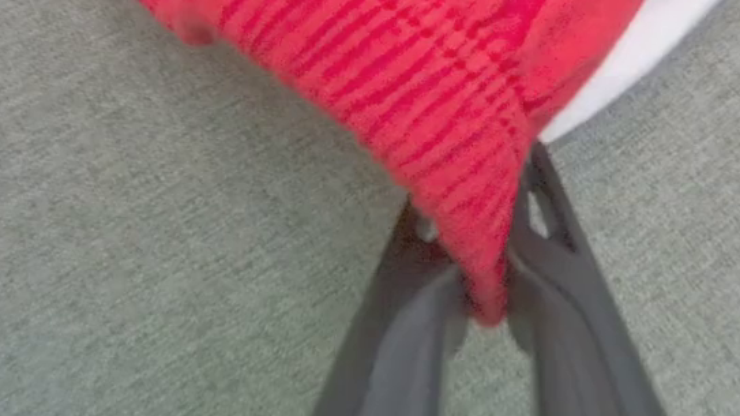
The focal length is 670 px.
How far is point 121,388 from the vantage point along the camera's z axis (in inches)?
5.35

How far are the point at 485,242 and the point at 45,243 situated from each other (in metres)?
0.098

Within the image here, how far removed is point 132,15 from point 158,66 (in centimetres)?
1.5

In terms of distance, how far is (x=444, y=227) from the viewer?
82 mm

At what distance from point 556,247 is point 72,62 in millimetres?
118

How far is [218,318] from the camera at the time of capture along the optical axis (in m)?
0.138

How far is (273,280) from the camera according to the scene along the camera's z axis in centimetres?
13.9

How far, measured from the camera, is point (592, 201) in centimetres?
14.1

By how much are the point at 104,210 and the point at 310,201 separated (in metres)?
0.041

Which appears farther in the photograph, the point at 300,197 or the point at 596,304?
the point at 300,197

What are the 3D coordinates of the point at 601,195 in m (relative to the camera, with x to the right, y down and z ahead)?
(0.051, -0.003, 0.142)

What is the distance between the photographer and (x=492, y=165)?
0.083m

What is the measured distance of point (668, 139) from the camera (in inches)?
5.68

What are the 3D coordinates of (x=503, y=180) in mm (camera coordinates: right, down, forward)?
(17, -4, 84)

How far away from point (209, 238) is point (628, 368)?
9.5 cm

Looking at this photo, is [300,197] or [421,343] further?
[300,197]

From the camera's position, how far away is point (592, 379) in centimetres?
6.7

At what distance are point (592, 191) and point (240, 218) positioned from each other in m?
0.074

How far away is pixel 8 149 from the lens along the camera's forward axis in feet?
0.481

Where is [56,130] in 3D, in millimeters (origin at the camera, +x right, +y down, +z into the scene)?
(-65, -17, 147)
